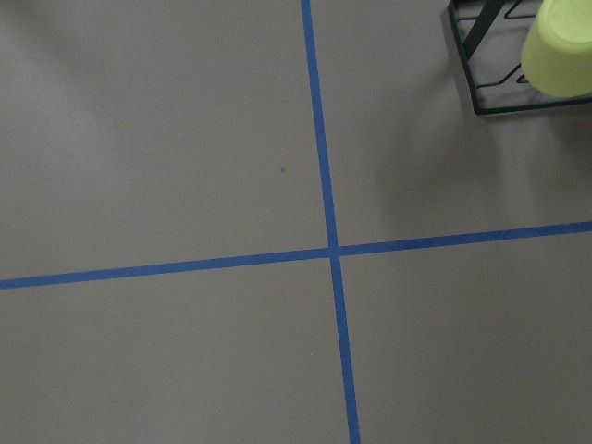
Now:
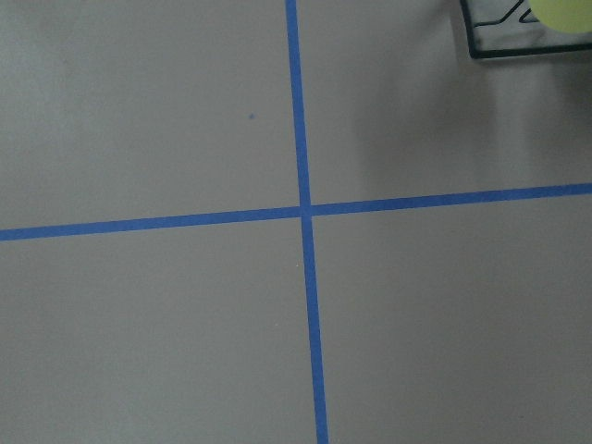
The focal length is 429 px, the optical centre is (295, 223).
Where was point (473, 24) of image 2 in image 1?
[475, 86]
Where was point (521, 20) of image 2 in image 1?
[518, 81]
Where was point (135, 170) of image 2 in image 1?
[181, 220]
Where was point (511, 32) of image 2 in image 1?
[511, 91]
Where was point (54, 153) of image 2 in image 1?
[109, 206]
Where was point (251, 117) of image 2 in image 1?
[282, 170]
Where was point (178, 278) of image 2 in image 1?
[221, 316]
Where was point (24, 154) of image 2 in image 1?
[83, 208]
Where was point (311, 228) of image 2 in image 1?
[339, 267]
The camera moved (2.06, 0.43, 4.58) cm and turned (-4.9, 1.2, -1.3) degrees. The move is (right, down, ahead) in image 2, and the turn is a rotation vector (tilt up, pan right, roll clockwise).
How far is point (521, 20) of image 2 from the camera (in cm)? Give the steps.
Match in image 1: (518, 81)
Lens distortion: small
With the camera's turn undone = (518, 81) rotated by (4.9, -1.2, 1.3) degrees = (517, 46)
Shift in y = 46 - 20 = 26 px
Pixels from centre = 46 - 223 = -177 px
Depth = (focal length * move down - pixels from centre * move ahead) / shift = (429 * 0.43 - (-177) * 4.58) / 26 = (184.47 - (-810.66)) / 26 = 995.13 / 26 = 38.3 cm
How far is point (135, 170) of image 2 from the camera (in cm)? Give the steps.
Match in image 1: (181, 220)
Lens distortion: small
With the camera's turn undone = (181, 220) rotated by (4.9, -1.2, 1.3) degrees = (171, 180)
Shift in x = 171 - 135 = 36 px
Pixels from centre = 171 - 295 = -124 px
Depth = (focal length * move right - pixels from centre * move ahead) / shift = (429 * 2.06 - (-124) * 4.58) / 36 = (883.74 - (-567.92)) / 36 = 1451.66 / 36 = 40.3 cm
